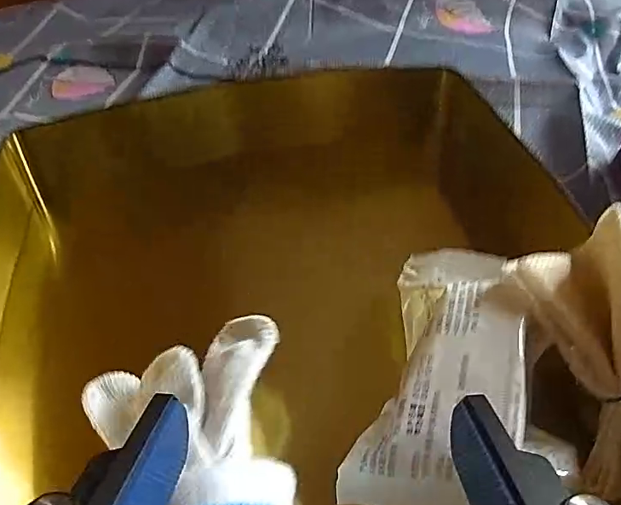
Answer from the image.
Can you tell how far the spot at pixel 94,44 is from the camera? Answer in inches.
Answer: about 16.9 inches
how far away is the spot at pixel 321,297 from the camera in this shot
Answer in inches.
Answer: about 9.7 inches
quick q: the spot at pixel 562,417 under 10 inches from the cam? Write 1 for yes and 0 for no.
Answer: 1
How far does the camera sit from the spot at pixel 84,418? Answer in inches.
Answer: about 8.1 inches
How much distance separates the camera from the spot at pixel 603,463? Answer in inches.
Answer: about 5.7 inches
